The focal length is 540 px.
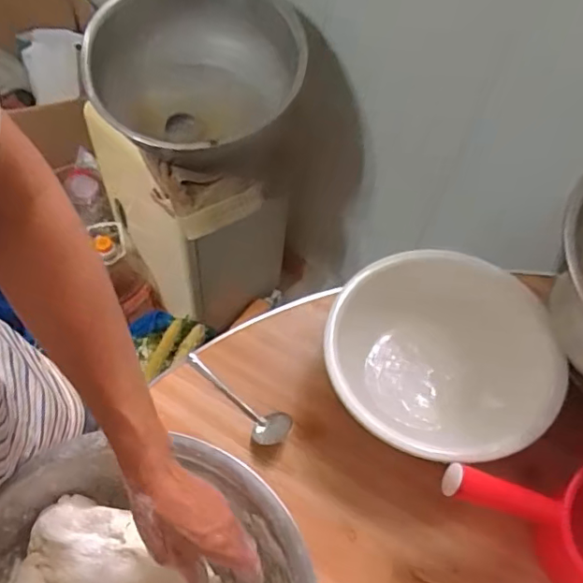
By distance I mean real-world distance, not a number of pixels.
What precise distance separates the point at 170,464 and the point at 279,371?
0.289m

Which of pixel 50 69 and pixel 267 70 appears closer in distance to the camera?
pixel 267 70

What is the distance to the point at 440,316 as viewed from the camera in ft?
2.206

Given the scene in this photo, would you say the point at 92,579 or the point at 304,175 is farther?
the point at 304,175

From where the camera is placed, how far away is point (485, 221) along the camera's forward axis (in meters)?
0.901

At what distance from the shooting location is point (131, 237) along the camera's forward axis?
1387mm

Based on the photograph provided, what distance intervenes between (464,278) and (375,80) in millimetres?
251

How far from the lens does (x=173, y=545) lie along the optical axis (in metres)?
0.413

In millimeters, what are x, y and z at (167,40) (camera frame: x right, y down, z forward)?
(-255, -464, 1169)

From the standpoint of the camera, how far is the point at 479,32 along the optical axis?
595 mm

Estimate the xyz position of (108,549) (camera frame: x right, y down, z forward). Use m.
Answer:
(-0.194, 0.270, 0.502)

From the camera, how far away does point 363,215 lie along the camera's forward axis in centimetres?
134.8

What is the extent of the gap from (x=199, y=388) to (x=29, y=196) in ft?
1.238

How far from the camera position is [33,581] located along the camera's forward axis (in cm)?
46.2

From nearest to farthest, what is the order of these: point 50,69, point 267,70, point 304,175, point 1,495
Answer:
point 1,495 < point 267,70 < point 304,175 < point 50,69

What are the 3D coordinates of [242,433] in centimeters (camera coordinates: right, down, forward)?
(-6.4, 18.2, 65.3)

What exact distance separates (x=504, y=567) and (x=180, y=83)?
1.048 metres

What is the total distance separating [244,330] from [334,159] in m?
0.634

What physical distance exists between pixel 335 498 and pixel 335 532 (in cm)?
4.1

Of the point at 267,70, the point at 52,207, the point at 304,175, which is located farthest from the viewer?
the point at 304,175

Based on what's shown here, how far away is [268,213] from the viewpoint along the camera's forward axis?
149.2 centimetres

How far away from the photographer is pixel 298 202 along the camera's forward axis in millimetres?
1419

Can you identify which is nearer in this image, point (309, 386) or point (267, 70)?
point (309, 386)
